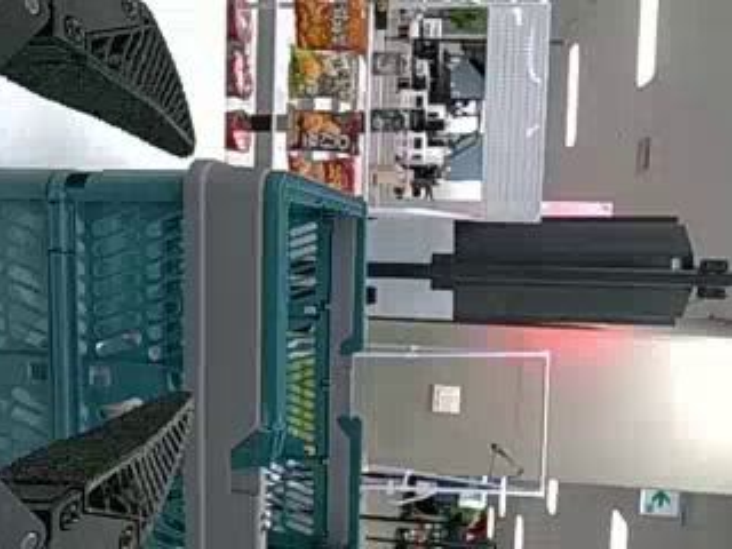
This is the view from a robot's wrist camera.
[INFO] measured depth of the point at (x=490, y=255): 4.9 feet.
[INFO] measured depth of the point at (x=410, y=296): 7.5 feet.
[INFO] measured depth of the point at (x=197, y=220): 1.0 feet.
[INFO] measured depth of the point at (x=701, y=174): 10.0 feet.
[INFO] measured depth of the point at (x=223, y=415): 1.0 feet.
[INFO] measured depth of the point at (x=531, y=83): 5.1 feet.
[INFO] the point at (x=534, y=213) camera distance: 5.2 feet.
[INFO] real distance the point at (x=701, y=174) to the point at (x=410, y=296): 7.3 feet.
